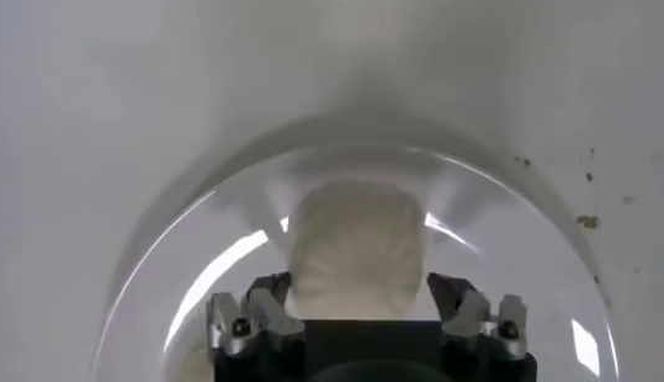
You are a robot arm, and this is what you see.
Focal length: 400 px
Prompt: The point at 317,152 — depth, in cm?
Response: approx. 24 cm

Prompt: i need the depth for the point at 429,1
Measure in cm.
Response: approx. 25 cm

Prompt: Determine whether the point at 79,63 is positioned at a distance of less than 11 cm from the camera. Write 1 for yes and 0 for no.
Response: 0

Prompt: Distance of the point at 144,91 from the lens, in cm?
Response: approx. 25 cm

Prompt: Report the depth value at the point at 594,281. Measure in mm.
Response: approx. 255 mm

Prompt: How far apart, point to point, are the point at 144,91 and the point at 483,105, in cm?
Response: approx. 21 cm

